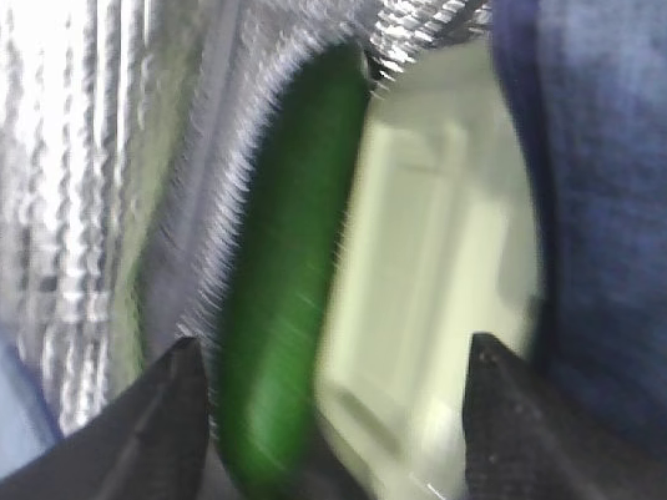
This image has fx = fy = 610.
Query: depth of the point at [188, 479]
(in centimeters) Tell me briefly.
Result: 10.6 cm or so.
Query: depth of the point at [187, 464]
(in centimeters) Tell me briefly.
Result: 10.5 cm or so.
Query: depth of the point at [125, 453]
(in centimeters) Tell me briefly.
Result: 8.0 cm or so.
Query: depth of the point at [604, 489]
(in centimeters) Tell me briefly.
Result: 7.0 cm or so.
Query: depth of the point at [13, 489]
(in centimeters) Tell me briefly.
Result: 7.3 cm or so.
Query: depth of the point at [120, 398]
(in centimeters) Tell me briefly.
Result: 9.5 cm or so.
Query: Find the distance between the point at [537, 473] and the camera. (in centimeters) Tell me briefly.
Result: It's 8.1 cm away.
